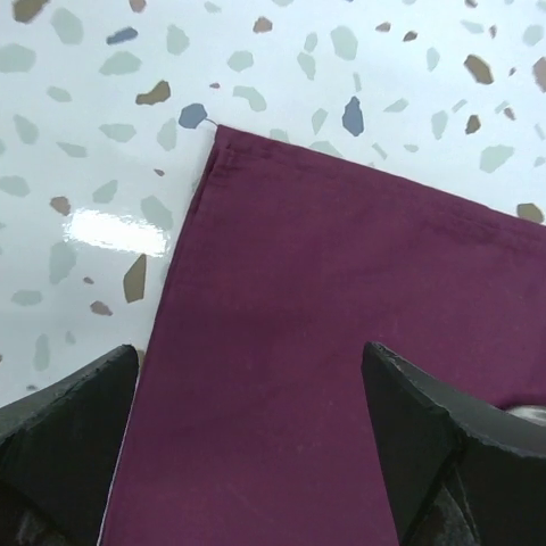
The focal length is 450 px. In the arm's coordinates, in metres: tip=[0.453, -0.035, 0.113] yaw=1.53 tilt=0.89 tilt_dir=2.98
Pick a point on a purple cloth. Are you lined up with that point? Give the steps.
Purple cloth: at (311, 255)
Spot straight below the gripper: (234, 328)
Offset right in the picture ≈ 0.041 m
Offset up in the picture ≈ 0.039 m
Picture right, in the arm's axes = (cos(yaw), sin(yaw)) = (cos(1.53), sin(1.53)) = (0.041, 0.999)
Picture up, in the arm's axes = (-sin(yaw), cos(yaw)) = (-0.999, 0.041)
Move = offset right × picture right + offset up × picture up = 0.041 × (0.041, 0.999) + 0.039 × (-0.999, 0.041) = (-0.037, 0.043) m
Goal = tip + move = (0.453, -0.035) + (-0.037, 0.043) = (0.416, 0.008) m
Distance to move = √((-0.037)² + 0.043²) = 0.057 m
Lined up (within 0.02 m)? 0.057 ≥ 0.02, so no
